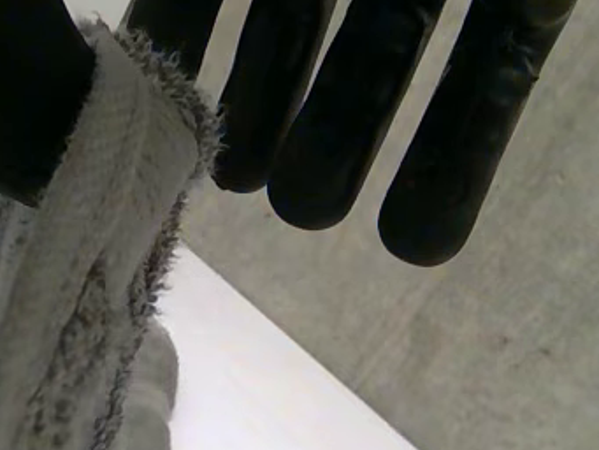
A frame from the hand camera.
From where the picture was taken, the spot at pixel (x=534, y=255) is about 718 mm away.
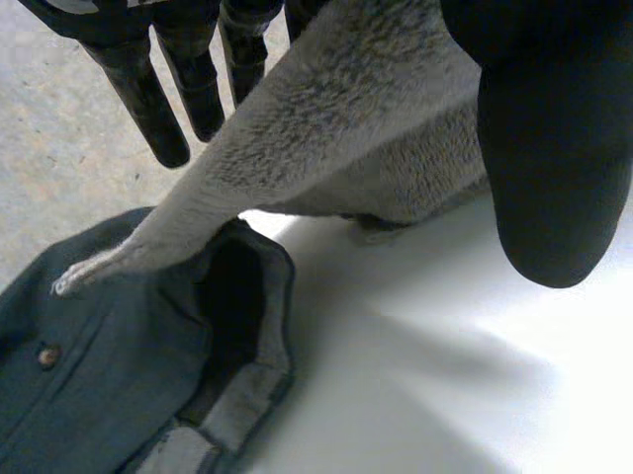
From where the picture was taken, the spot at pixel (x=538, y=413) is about 111 mm away.
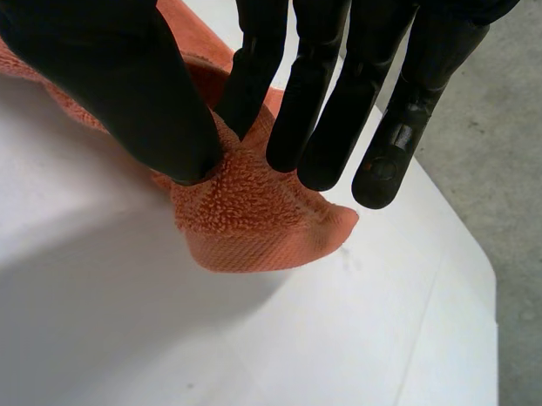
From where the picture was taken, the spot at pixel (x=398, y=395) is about 268 mm away.
